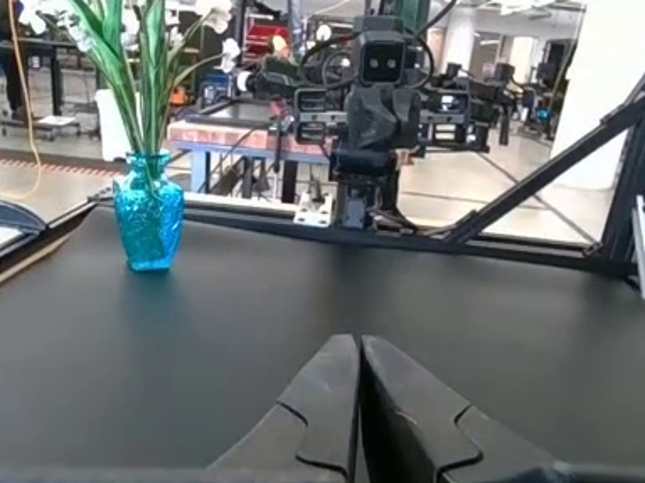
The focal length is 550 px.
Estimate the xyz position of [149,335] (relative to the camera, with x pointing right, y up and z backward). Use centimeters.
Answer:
(-15.2, -8.2, -46.9)

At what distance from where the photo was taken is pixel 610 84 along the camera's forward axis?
4256 mm

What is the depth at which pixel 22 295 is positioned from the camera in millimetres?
515

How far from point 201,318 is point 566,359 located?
339 mm

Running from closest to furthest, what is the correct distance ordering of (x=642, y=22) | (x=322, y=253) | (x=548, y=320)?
(x=548, y=320) → (x=322, y=253) → (x=642, y=22)

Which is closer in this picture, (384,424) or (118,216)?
(384,424)

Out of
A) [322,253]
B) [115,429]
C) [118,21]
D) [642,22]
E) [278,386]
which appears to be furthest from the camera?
[642,22]

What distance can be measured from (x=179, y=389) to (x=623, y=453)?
1.054 feet

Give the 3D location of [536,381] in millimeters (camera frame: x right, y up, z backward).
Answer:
(180, -118, -456)

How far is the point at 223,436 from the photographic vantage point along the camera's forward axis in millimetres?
353

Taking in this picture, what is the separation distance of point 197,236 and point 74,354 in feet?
1.01

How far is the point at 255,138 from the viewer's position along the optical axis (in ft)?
5.93

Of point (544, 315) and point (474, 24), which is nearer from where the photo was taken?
point (544, 315)

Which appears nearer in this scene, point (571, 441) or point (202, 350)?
point (571, 441)

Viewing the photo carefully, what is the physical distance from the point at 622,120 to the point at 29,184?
3951mm

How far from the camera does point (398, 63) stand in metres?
0.58

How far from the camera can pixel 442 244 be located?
2.473 ft

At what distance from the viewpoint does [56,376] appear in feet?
1.31

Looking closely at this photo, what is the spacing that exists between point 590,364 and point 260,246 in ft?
1.32

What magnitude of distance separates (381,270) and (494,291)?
13.4 centimetres

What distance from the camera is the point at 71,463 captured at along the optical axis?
317mm

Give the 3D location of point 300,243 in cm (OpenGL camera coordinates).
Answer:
(-3.0, -0.3, -73.6)

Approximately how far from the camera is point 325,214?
797 mm
